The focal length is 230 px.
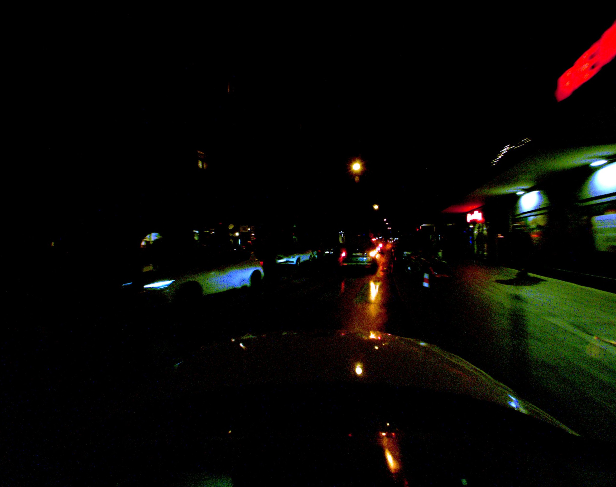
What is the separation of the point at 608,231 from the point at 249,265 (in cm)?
996

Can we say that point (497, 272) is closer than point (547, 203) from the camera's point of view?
No

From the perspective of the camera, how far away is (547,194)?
26.9 ft

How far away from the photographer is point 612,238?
18.9 ft

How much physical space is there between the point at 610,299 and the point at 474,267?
6.66 metres

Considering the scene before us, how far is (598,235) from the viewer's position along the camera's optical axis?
20.2 ft

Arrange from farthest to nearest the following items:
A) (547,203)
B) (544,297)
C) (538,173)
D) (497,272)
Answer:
(497,272) → (547,203) → (538,173) → (544,297)

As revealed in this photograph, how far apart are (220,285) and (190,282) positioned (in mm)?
977

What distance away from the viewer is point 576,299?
5.07 metres

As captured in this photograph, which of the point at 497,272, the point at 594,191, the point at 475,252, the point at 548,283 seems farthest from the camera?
the point at 475,252

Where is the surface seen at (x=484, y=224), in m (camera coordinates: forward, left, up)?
(15.69, -11.74, 1.21)

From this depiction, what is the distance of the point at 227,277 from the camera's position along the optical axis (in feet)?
23.0

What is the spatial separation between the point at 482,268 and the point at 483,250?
666cm

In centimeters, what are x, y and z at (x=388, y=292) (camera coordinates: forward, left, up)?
(686, -226, -149)

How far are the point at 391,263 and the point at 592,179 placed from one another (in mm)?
8598

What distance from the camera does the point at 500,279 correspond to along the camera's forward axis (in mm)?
7939

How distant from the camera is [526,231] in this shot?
27.2ft

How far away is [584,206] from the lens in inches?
261

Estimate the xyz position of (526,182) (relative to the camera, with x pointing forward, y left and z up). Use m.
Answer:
(8.81, -8.18, 2.25)

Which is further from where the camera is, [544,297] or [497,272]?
[497,272]

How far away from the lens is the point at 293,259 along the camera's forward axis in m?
16.1

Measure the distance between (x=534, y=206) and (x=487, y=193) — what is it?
2174mm

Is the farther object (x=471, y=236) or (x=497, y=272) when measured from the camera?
(x=471, y=236)
